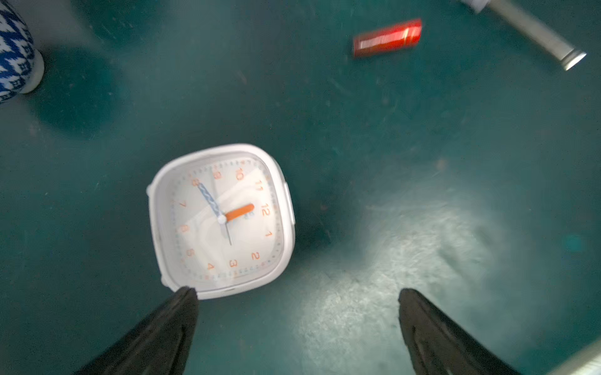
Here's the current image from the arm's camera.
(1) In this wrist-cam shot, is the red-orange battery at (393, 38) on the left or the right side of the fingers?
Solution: Right.
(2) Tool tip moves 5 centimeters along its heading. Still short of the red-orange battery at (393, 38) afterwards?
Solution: Yes.
